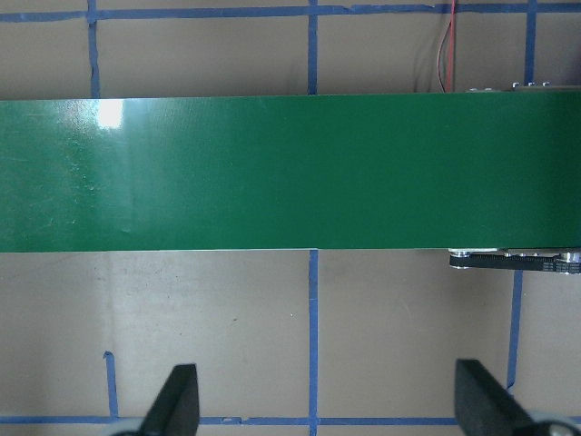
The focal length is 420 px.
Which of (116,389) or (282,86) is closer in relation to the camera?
(282,86)

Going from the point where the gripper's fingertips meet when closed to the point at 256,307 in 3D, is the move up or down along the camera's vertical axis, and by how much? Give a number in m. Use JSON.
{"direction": "down", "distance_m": 0.048}

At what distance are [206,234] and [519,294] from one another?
1.196ft

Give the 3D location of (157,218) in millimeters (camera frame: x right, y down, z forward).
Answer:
(-132, 0, 414)

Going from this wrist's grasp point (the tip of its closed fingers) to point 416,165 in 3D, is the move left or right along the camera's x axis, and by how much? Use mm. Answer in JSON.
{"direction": "right", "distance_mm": 106}

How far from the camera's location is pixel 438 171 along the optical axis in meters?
0.402

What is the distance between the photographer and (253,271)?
0.492 meters

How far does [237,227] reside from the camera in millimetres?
413

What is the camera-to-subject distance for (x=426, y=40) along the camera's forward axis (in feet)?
1.488

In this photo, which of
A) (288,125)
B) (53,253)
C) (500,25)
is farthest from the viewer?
(53,253)

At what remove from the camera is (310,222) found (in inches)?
16.17

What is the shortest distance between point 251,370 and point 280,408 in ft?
0.198

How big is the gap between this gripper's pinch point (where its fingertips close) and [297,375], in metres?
0.373

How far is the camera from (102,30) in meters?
0.458

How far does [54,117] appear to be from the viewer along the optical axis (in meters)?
0.402

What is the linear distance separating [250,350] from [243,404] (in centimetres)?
7.1

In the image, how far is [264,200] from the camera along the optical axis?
40.9 cm

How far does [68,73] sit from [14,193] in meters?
0.148

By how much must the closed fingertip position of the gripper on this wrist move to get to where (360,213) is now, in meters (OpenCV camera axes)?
(0.054, -0.062, 0.248)

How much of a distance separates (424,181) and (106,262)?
365 millimetres

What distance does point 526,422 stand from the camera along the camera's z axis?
110mm

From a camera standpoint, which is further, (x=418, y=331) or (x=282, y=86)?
(x=418, y=331)

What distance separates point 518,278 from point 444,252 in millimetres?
93

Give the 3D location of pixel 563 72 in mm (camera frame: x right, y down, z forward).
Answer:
(294, -158, 456)

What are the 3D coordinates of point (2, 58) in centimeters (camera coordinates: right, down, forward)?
(-32.1, -17.7, 46.3)

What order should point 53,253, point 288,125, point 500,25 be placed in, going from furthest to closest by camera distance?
point 53,253 → point 500,25 → point 288,125

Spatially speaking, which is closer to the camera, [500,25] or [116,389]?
[500,25]
